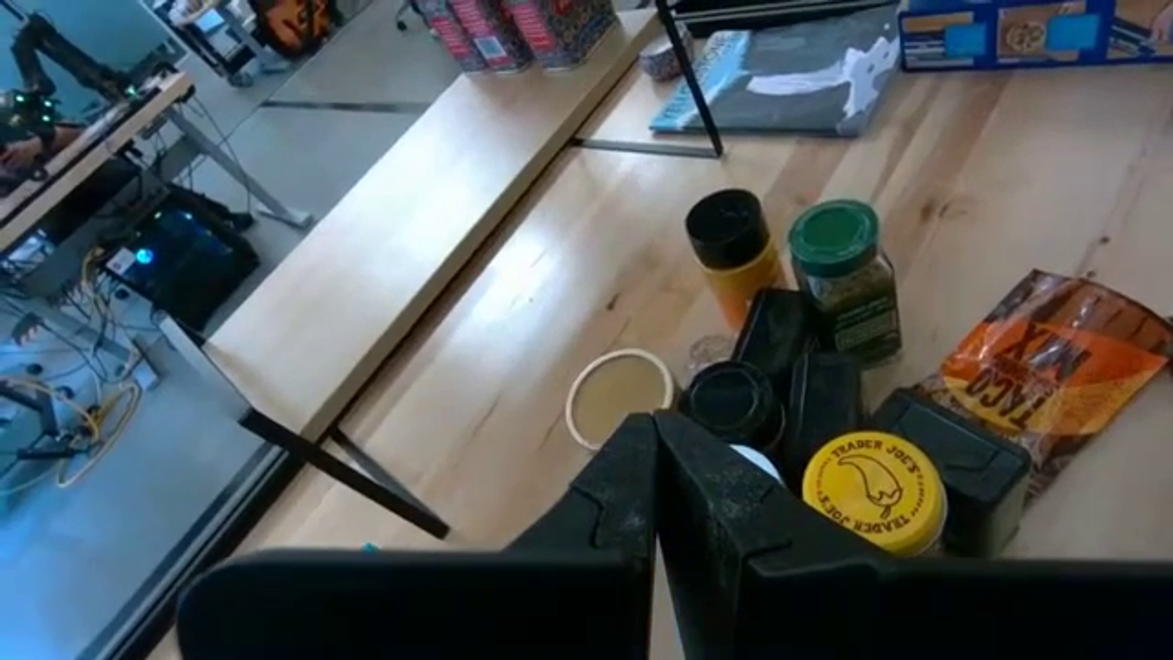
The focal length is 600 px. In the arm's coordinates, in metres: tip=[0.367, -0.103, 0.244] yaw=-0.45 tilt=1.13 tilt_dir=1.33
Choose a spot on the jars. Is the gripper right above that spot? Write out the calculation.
Jars: pixel (734, 400)
Where the gripper would land: below the image
Gap right in the image ≈ -0.002 m
Gap up in the image ≈ 0.102 m
Image right, in the arm's axes = (cos(yaw), sin(yaw)) = (cos(-0.45), sin(-0.45)) = (0.900, -0.435)
Image up, in the arm's axes = (-sin(yaw), cos(yaw)) = (0.435, 0.900)
Move = gap right × image right + gap up × image up = -0.002 × (0.900, -0.435) + 0.102 × (0.435, 0.900) = (0.043, 0.093) m
Goal = tip + move = (0.367, -0.103) + (0.043, 0.093) = (0.410, -0.010) m
Distance to move = √(0.043² + 0.093²) = 0.102 m
Lined up (within 0.02 m)? 0.102 ≥ 0.02, so no
